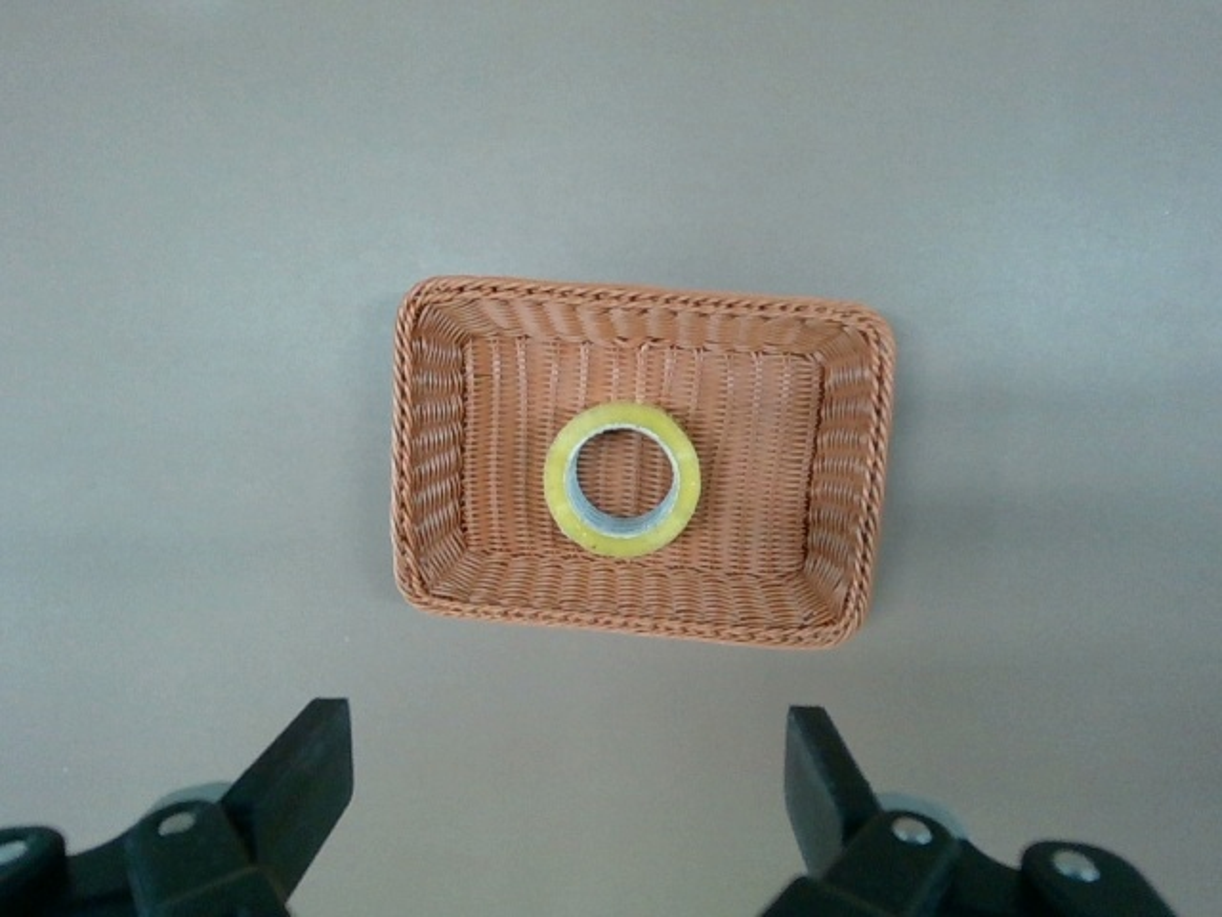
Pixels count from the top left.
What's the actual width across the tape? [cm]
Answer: Approximately 11.2 cm.
